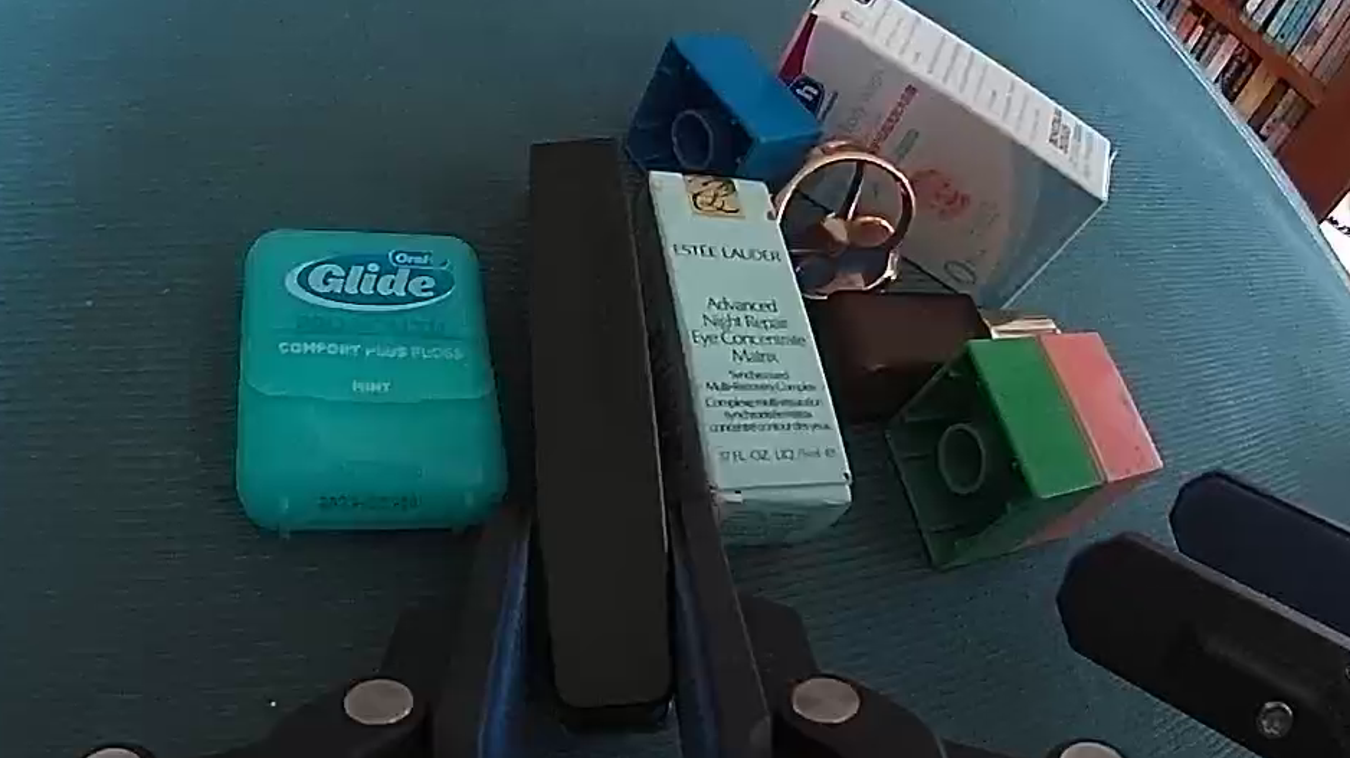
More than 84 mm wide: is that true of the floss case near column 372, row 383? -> no
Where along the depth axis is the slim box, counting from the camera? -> The slim box has a depth from the camera of 146 mm.
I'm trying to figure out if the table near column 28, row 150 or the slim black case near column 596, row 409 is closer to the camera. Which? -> For the table versus the slim black case near column 596, row 409, closer to the camera is the slim black case.
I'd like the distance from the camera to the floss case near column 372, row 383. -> The range from the camera to the floss case near column 372, row 383 is 134 mm.
